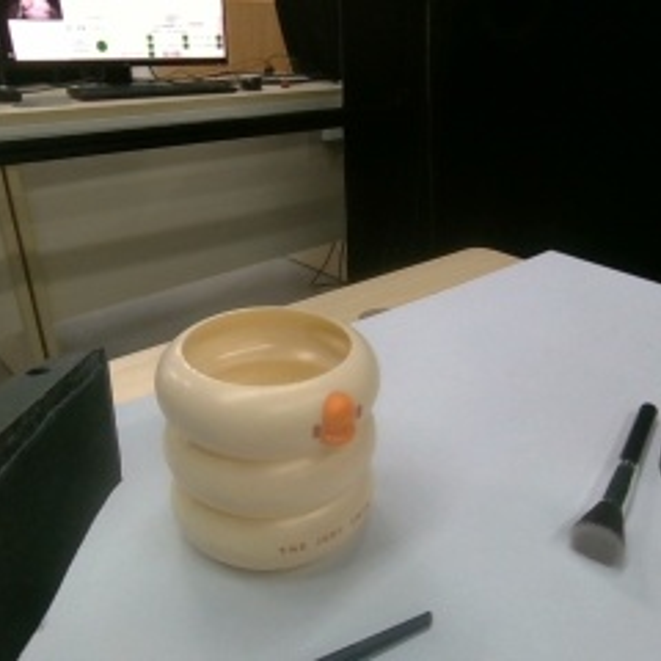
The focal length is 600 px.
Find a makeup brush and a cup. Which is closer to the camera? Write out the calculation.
Makeup brush: at (612, 483), depth ≈ 32.3 cm
Cup: at (271, 436), depth ≈ 24.0 cm
Compare the depths: 24.0 < 32.3
Answer: cup
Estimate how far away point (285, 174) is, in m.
1.815
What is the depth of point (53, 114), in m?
1.275
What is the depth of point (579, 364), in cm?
45.8
